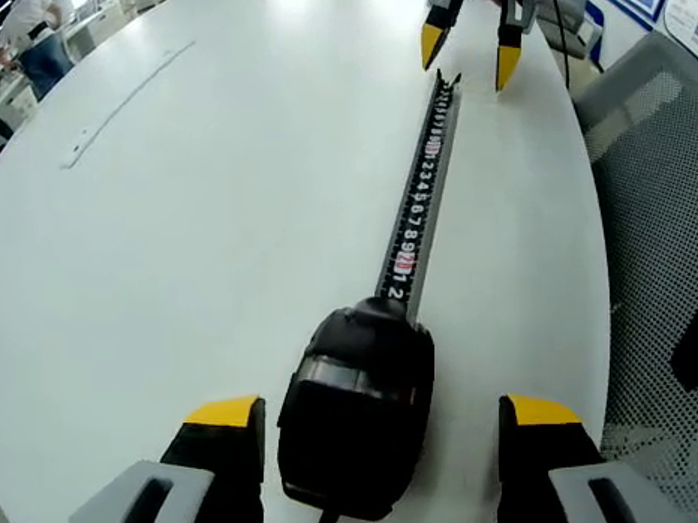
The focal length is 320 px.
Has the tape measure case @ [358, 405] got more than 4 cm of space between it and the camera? Yes
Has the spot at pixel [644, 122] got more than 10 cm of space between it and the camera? Yes
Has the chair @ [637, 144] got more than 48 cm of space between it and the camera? No
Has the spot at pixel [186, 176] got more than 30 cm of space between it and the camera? No
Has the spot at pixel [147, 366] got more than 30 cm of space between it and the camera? No
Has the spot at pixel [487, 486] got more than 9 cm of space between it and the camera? Yes
